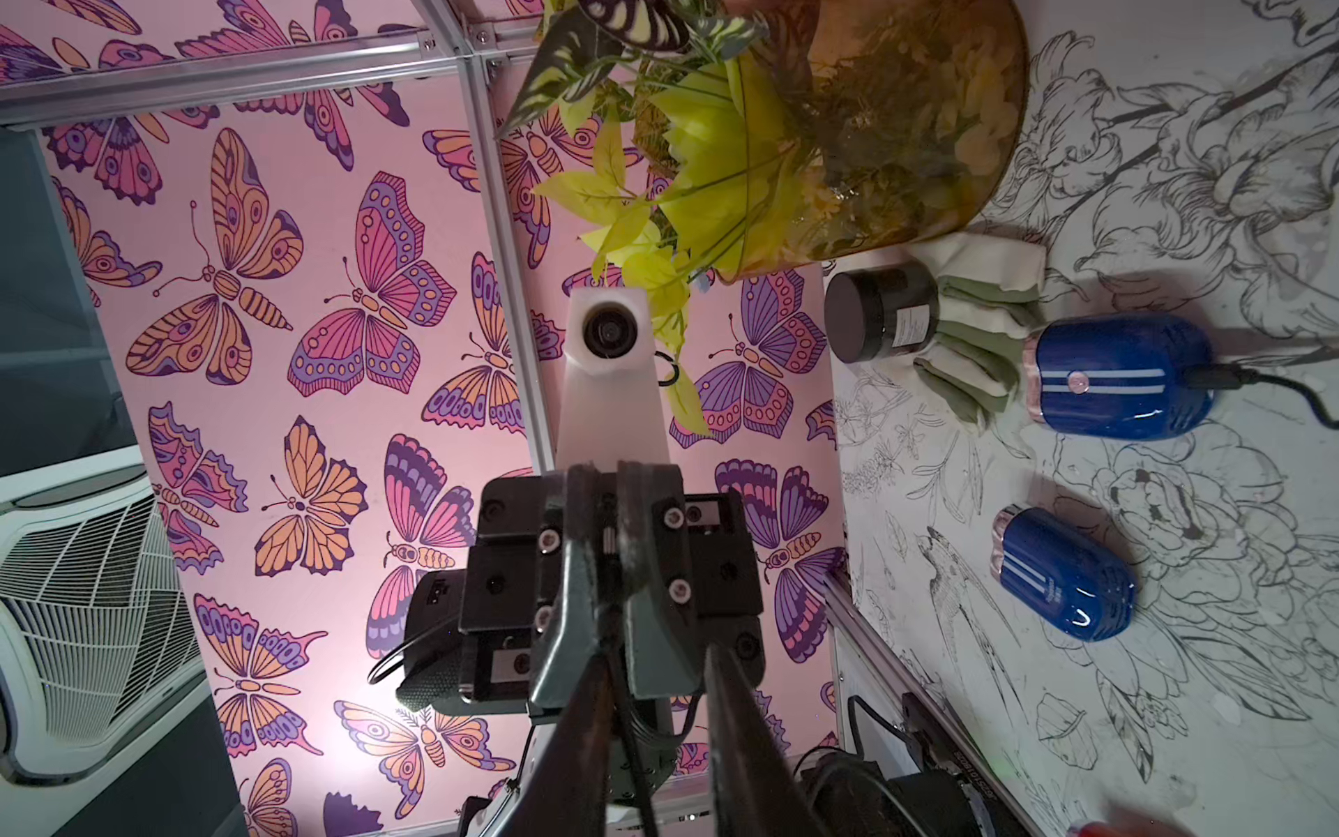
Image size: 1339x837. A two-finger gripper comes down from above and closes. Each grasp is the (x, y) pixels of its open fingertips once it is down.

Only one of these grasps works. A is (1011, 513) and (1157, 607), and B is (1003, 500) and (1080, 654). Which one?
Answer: A

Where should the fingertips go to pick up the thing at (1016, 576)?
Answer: [[1024, 490], [1107, 654]]

